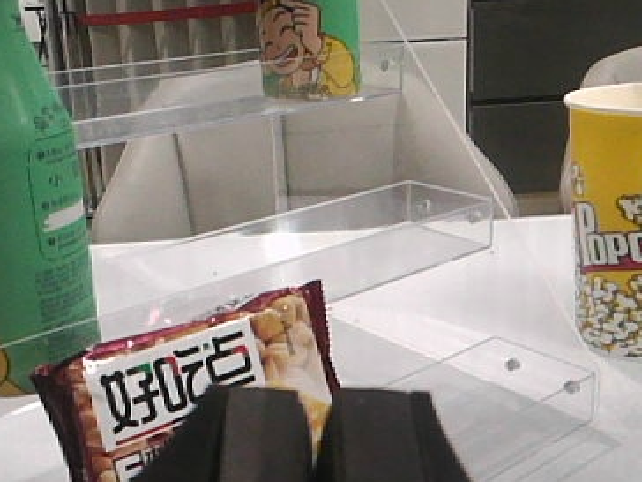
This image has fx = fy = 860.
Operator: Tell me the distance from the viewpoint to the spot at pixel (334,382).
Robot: approx. 0.417 m
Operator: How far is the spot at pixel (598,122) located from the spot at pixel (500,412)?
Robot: approx. 0.196 m
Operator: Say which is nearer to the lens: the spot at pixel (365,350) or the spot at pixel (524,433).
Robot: the spot at pixel (524,433)
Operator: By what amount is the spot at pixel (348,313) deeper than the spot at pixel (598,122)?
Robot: approx. 0.159 m
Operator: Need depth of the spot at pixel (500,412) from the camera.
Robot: approx. 0.547 m
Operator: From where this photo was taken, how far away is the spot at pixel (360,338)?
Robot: approx. 0.665 m
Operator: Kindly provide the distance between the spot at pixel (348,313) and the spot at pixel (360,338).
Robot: approx. 0.057 m
